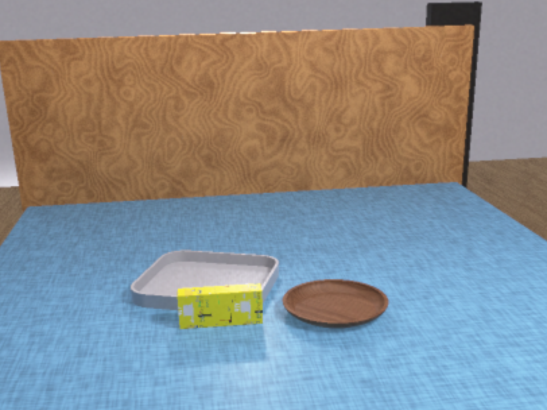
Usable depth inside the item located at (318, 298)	0.013 m
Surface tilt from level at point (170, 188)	90 deg
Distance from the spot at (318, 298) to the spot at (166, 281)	0.236 m
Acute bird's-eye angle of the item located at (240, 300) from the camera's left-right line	7 deg
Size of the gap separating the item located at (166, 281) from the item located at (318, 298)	0.031 m
